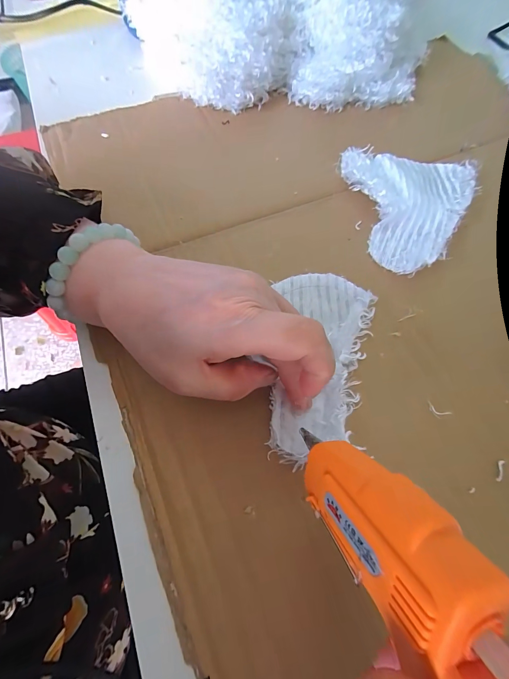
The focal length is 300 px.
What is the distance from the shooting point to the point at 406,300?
0.235 m

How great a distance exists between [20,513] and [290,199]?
0.973ft

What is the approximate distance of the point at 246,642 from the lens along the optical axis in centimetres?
15.3

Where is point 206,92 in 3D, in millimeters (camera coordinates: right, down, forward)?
(-48, -249, 307)

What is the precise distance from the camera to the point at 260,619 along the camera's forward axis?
0.514 ft

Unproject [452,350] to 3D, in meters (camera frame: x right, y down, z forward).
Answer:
(0.145, 0.008, 0.224)

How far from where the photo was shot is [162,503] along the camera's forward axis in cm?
17.6

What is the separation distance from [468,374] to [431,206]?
14.4 centimetres

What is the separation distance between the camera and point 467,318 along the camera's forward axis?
236 mm

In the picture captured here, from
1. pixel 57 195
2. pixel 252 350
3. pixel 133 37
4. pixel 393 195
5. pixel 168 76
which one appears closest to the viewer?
pixel 252 350

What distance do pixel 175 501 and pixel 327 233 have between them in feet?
0.760

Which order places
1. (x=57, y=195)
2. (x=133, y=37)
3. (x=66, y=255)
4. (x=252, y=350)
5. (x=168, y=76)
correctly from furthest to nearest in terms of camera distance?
(x=133, y=37)
(x=168, y=76)
(x=57, y=195)
(x=66, y=255)
(x=252, y=350)

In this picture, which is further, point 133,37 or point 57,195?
point 133,37

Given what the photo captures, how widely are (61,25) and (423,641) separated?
640 mm

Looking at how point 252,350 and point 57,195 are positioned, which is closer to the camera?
point 252,350

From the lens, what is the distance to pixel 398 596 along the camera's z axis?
0.085 metres

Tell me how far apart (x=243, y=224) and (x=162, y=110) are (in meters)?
0.179

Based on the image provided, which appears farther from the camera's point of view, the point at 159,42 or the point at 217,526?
the point at 159,42

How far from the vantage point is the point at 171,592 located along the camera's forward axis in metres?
0.162

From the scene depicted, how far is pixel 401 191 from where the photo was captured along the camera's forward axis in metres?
0.256

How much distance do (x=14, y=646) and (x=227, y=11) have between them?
0.479m

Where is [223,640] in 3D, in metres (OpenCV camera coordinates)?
(-0.016, 0.152, 0.154)

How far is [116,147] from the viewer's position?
0.991 ft
